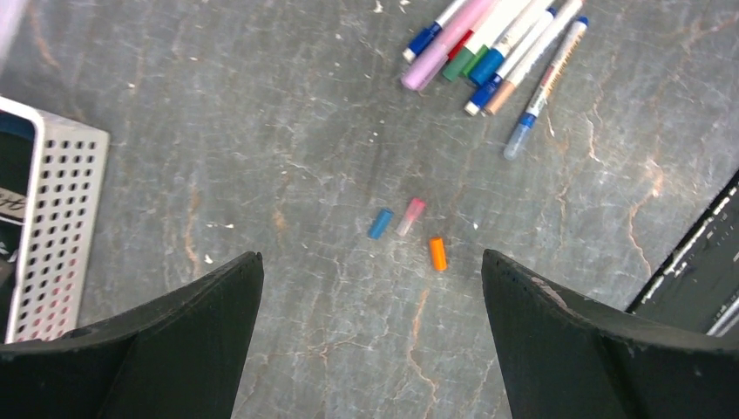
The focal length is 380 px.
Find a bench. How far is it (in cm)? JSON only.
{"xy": [218, 131], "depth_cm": 39.5}
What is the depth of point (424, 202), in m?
0.37
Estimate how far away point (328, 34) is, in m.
0.36
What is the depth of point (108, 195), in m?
0.42
